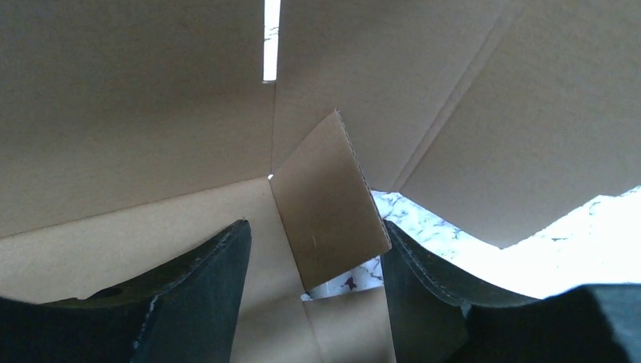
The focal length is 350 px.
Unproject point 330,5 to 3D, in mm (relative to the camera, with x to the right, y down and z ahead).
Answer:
(3, -48, 95)

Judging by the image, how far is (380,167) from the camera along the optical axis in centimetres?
16.4

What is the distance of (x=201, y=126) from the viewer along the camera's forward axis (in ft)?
0.40

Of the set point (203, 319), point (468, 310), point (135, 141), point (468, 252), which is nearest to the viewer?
point (468, 310)

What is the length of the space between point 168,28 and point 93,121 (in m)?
0.04

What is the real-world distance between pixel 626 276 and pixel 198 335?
0.22 meters

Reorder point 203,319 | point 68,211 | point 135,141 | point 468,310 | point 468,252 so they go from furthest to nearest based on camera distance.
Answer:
point 468,252
point 68,211
point 135,141
point 203,319
point 468,310

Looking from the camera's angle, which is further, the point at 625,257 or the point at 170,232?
the point at 625,257

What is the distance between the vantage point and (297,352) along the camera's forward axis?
5.36 inches

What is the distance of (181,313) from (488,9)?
0.12 metres

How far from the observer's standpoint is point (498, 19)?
0.10 metres

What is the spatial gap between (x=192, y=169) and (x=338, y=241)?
0.07 m

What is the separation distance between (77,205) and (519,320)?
15.3 cm

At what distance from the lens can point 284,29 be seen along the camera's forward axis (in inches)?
3.84

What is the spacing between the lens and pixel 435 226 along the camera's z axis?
0.18m

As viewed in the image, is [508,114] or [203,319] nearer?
[203,319]

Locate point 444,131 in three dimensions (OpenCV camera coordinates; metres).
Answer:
(0.051, -0.020, 0.140)

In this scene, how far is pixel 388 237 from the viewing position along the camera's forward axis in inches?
4.70

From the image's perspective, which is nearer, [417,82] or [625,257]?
[417,82]

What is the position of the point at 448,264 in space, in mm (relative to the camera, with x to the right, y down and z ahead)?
(36, 23, 94)

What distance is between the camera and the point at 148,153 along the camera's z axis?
0.410 feet

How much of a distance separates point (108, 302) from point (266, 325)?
0.278 ft

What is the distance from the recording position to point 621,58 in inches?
3.55
